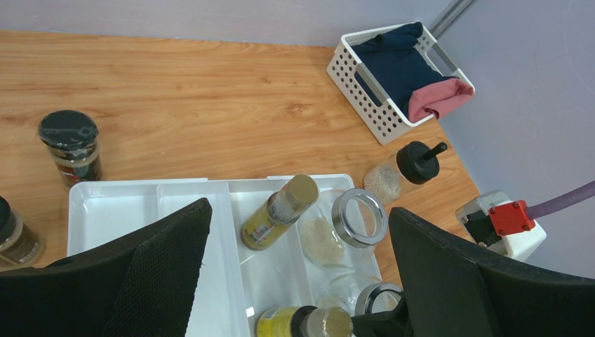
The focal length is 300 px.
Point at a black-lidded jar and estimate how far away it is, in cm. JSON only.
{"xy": [67, 129], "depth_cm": 25.7}
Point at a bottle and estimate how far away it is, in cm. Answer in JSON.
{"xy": [271, 220], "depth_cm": 30.6}
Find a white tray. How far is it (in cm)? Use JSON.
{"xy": [252, 281], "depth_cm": 36.7}
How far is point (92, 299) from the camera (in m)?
0.064
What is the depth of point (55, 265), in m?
0.071
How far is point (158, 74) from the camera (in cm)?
44.2
